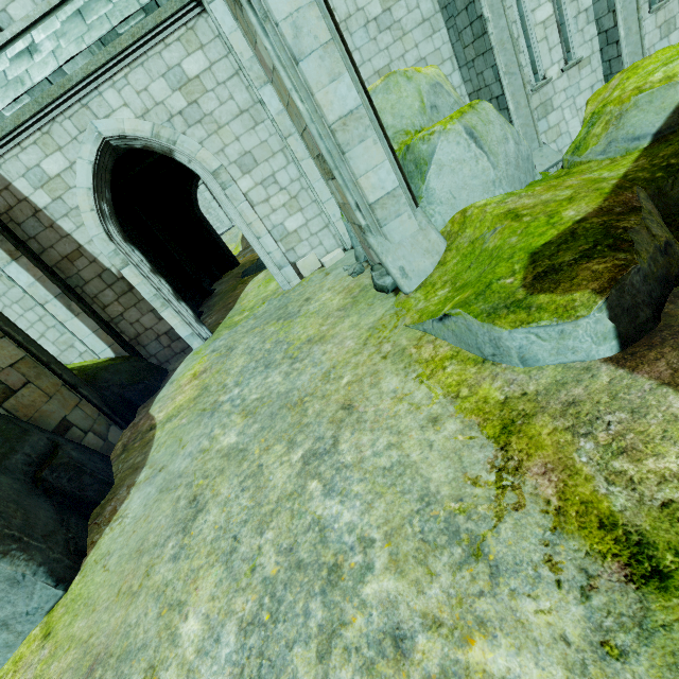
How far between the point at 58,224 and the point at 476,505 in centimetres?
975

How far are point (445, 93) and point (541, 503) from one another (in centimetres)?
654

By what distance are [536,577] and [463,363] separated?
1824 mm

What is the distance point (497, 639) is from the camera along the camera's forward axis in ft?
5.39

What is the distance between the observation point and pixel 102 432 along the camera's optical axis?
6.66m

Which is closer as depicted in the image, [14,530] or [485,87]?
[14,530]

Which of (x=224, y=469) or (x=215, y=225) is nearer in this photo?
(x=224, y=469)

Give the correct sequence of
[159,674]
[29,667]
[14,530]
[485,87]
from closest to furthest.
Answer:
[159,674] < [29,667] < [14,530] < [485,87]

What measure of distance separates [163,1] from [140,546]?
915 centimetres

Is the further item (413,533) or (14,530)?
(14,530)

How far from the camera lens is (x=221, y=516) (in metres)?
3.39

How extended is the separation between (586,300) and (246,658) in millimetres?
3354

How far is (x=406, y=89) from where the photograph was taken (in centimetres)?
575

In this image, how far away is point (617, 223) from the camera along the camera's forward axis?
9.85 feet

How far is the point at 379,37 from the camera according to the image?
28.2ft

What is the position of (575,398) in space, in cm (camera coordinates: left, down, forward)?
(-166, 41, 238)

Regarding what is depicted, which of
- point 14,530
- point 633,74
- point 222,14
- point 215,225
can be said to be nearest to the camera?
point 14,530

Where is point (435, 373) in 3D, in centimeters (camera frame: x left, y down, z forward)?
(-95, 34, 335)

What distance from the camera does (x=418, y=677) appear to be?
1.69 metres

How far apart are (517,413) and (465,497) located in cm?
75

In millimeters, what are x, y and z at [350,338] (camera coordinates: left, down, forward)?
(-160, -8, 4891)

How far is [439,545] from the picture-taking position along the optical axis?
2.11 m

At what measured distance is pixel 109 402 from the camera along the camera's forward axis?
713cm
